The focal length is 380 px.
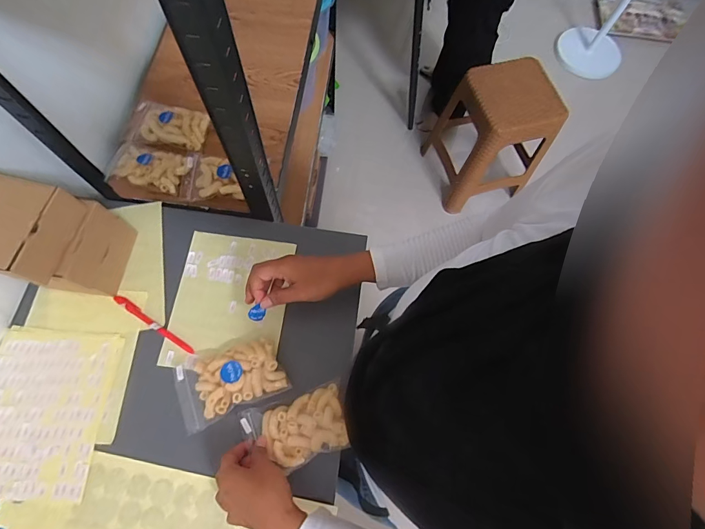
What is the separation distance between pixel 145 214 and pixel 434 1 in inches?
71.65

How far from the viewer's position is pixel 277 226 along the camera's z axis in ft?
1.923

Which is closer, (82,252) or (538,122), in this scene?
(82,252)

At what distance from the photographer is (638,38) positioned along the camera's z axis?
180.3cm

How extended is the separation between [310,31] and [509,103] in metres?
0.690

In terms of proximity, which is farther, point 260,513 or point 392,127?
point 392,127

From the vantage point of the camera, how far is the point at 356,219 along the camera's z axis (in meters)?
2.098

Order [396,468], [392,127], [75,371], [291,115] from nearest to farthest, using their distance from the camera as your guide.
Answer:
[396,468], [75,371], [291,115], [392,127]

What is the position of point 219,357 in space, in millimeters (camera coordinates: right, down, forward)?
(-181, 126, 510)

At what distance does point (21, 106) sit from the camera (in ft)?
1.497

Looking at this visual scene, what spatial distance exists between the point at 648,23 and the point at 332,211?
1.812 m

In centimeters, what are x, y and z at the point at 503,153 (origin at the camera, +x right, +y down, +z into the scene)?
(55.9, -40.9, 139.1)

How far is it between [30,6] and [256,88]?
13.56 inches

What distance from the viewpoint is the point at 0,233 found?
45.6cm

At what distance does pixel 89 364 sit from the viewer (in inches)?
20.50

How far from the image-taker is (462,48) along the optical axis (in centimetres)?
134.6

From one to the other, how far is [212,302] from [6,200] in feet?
0.896

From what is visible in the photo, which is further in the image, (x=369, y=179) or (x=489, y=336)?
(x=369, y=179)

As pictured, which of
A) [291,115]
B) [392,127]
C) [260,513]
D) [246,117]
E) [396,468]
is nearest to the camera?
[396,468]

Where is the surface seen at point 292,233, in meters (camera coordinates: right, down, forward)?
(-0.094, -0.049, 0.590)

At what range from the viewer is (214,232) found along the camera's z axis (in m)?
0.589

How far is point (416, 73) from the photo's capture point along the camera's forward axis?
5.480 ft

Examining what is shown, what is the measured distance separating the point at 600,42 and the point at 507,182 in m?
0.928
